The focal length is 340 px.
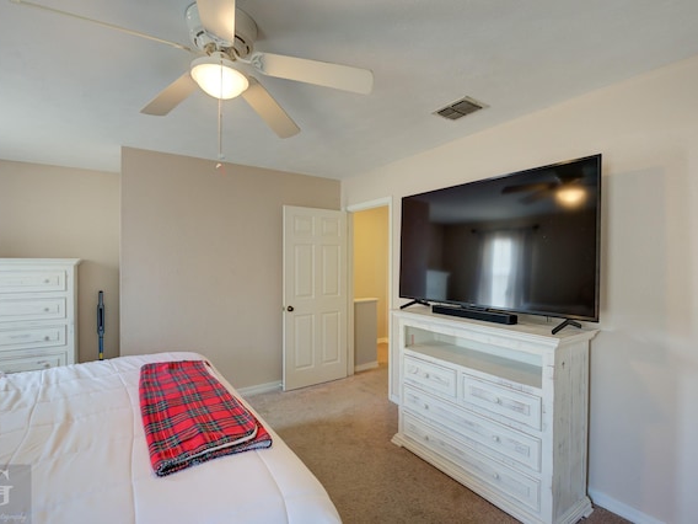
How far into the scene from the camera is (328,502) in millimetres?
1120

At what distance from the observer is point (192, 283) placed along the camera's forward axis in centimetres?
343

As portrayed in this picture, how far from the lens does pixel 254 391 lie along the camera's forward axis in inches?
148

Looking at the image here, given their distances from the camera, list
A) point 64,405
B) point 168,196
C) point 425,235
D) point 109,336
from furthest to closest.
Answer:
point 109,336 → point 168,196 → point 425,235 → point 64,405

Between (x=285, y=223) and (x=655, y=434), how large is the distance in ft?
11.2

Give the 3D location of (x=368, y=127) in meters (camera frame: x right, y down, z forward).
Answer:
(0.15, -1.04, 2.59)

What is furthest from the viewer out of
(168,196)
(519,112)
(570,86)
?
(168,196)

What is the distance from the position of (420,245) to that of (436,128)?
928 millimetres

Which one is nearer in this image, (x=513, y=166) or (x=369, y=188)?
(x=513, y=166)

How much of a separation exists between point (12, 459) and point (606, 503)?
2877 millimetres

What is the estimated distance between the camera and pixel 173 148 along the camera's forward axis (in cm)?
314

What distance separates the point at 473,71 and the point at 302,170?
94.1 inches

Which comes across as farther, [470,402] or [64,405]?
[470,402]

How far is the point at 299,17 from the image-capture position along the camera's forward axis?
1.44 metres

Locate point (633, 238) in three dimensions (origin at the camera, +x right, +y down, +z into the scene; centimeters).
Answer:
(161, -14, 187)

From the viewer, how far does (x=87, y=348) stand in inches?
152

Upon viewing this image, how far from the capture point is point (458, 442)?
2.21 meters

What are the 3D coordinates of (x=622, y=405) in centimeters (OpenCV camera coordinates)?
(157, 82, 190)

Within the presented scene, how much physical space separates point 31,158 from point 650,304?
5.35m

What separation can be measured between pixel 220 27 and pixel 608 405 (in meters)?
2.70

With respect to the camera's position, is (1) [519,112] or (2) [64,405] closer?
(2) [64,405]

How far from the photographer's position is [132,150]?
10.2ft

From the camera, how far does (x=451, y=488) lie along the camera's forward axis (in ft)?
7.03
